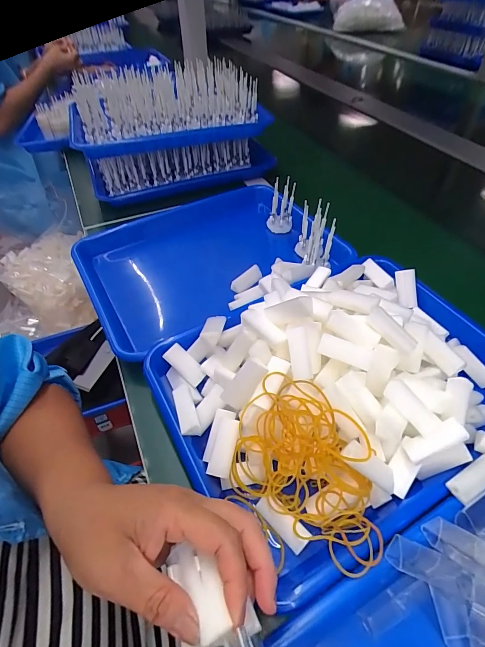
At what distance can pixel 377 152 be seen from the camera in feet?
3.082

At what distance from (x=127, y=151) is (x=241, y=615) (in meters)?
0.586

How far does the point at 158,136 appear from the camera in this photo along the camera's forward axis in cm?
52.4

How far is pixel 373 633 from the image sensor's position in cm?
23.4

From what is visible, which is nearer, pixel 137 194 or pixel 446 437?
pixel 446 437

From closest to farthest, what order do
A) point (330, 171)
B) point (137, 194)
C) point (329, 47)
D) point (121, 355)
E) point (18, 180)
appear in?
point (121, 355) → point (137, 194) → point (330, 171) → point (18, 180) → point (329, 47)

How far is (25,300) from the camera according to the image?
38.74 inches

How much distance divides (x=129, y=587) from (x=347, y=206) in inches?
35.07

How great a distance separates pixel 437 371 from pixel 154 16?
2.247 metres

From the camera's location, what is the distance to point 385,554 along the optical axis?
240mm

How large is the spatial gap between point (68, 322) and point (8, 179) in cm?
44.2

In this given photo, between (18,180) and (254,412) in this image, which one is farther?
(18,180)

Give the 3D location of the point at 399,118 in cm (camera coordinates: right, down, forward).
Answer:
(39.6, -51.5, 87.7)

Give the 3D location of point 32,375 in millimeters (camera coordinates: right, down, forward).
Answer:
(-192, 47, 318)

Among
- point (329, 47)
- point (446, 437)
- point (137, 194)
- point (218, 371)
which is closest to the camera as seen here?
point (446, 437)

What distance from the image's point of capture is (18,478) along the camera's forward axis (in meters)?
0.267

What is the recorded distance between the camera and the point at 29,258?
3.268 feet

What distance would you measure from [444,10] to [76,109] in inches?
51.03

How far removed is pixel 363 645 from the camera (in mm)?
232

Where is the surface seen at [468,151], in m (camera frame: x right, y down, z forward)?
(0.528, -0.400, 0.814)

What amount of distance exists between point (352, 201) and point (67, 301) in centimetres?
82.1

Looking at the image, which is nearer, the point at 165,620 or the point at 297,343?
the point at 165,620

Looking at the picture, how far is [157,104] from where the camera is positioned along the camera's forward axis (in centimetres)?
58.1
